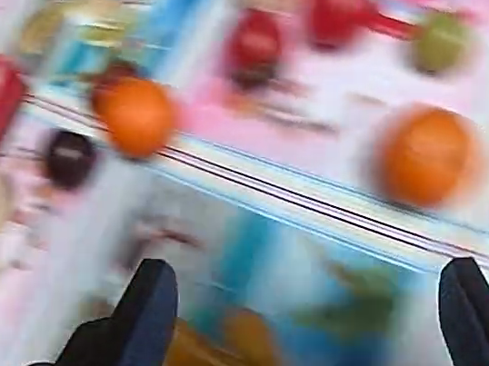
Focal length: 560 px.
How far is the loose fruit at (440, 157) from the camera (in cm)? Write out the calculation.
Physical size ≈ 3.5 cm
Opposite edges: (374, 157), (481, 157)
Size in pixels = 481 - 374 = 107 px
Distance = focal length · physical size / size in pixels = 560 · 3.5 / 107 = 18.3 cm
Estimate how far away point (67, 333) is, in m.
0.20
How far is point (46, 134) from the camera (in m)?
0.26
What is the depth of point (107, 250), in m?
0.22
